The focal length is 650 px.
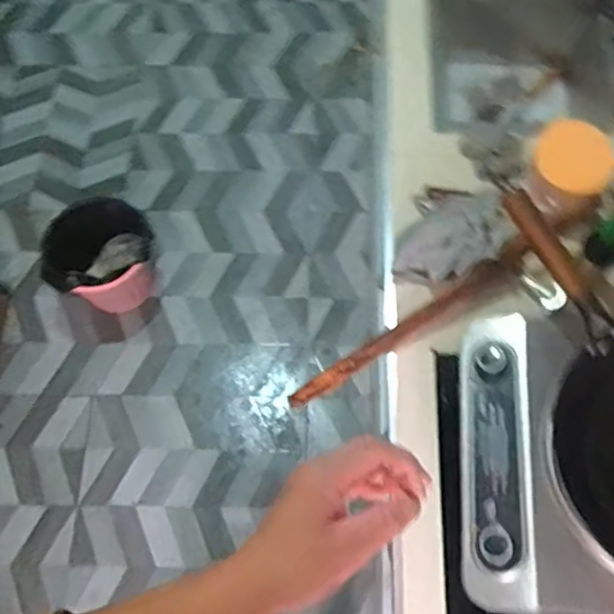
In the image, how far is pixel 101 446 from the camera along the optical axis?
67.00 inches

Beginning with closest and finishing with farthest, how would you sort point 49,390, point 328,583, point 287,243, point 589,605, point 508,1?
point 328,583
point 589,605
point 508,1
point 49,390
point 287,243

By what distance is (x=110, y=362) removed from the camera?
1797mm

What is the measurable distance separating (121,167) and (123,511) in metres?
1.070

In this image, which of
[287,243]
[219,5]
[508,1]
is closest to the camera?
[508,1]

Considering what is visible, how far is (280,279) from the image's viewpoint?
1854 millimetres

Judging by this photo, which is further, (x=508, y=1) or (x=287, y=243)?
(x=287, y=243)

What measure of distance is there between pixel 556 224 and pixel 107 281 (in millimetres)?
1136

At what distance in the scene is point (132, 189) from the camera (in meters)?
2.012

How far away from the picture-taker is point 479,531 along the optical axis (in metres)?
0.738

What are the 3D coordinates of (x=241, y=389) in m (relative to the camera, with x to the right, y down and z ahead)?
(-0.180, 0.227, 1.778)

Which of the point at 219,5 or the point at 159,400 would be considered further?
the point at 219,5

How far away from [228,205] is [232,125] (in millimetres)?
289

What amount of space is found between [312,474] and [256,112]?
189.1 centimetres

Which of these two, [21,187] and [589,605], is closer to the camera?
[589,605]

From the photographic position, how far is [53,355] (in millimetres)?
1787

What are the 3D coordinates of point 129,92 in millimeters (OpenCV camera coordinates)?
(-551, -666, 2005)

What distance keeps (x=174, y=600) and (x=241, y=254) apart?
1592 millimetres

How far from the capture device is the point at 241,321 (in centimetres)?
184.4

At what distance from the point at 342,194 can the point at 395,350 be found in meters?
1.084

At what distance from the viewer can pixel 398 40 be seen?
1235 millimetres

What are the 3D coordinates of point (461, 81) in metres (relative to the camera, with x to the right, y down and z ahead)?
(0.322, -0.470, 1.348)

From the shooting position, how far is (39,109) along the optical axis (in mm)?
1945
